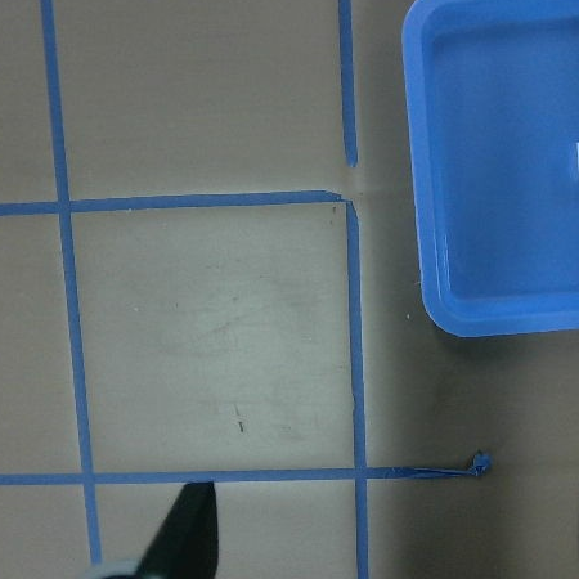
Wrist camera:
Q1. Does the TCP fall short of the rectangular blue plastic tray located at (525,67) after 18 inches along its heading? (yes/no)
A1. no

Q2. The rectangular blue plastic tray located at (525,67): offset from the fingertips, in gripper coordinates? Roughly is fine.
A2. You'd move 12 centimeters to the right, 18 centimeters up and 33 centimeters forward.

